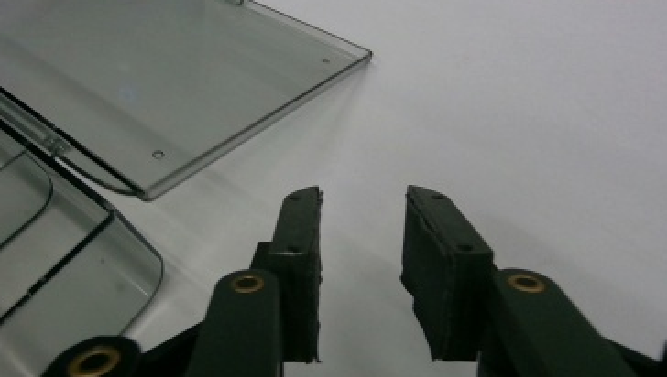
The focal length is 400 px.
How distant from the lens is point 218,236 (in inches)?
5.50

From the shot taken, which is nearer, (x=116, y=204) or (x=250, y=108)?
(x=116, y=204)

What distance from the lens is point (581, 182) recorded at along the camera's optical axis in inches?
5.83

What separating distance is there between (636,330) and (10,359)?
0.630 ft

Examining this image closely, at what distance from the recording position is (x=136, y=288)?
130mm

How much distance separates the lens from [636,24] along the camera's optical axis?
0.632 feet

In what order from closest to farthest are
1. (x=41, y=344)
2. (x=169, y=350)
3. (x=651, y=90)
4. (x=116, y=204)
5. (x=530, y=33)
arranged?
1. (x=169, y=350)
2. (x=41, y=344)
3. (x=116, y=204)
4. (x=651, y=90)
5. (x=530, y=33)

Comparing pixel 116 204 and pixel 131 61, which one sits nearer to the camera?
pixel 116 204

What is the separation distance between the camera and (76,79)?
0.604 ft

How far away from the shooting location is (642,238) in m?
0.136

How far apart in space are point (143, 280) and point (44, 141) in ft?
0.172

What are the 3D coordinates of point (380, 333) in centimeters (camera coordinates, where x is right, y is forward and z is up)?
(1.4, 12.1, -4.5)

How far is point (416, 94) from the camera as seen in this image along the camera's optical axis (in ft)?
0.567

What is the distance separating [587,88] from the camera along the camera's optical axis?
17.2 centimetres

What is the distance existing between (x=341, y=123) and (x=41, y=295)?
0.124 m

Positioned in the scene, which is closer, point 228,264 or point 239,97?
point 228,264

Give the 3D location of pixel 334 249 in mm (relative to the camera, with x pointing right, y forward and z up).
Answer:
(0, 136, -21)

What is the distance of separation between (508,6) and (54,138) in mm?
206

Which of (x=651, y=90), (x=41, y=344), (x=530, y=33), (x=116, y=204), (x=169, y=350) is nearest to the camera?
(x=169, y=350)

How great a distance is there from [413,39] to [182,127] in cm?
11.4

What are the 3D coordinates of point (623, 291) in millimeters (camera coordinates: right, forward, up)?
(93, 127, -33)

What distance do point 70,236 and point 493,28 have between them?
20.4cm

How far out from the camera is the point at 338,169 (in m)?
0.154
